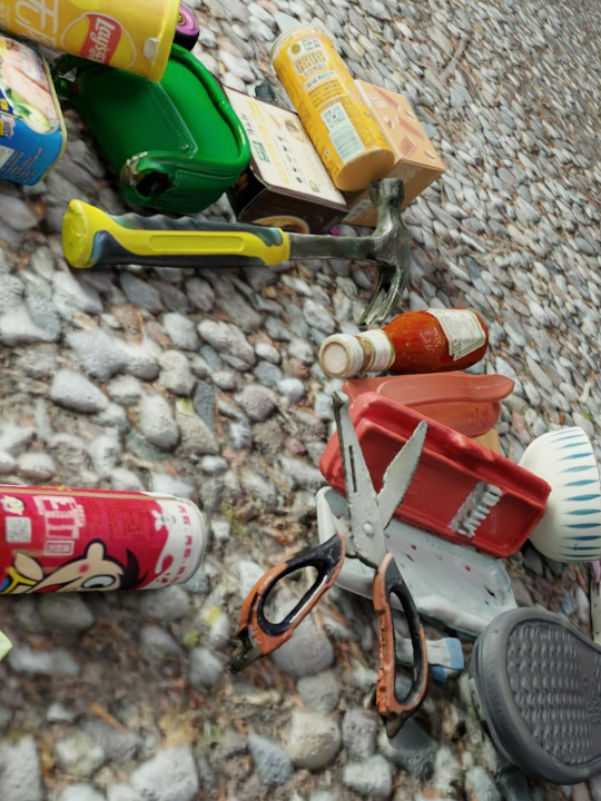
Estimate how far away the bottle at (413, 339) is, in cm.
85.7
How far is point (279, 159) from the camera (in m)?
0.843
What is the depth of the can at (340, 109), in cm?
90.1
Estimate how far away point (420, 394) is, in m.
0.774
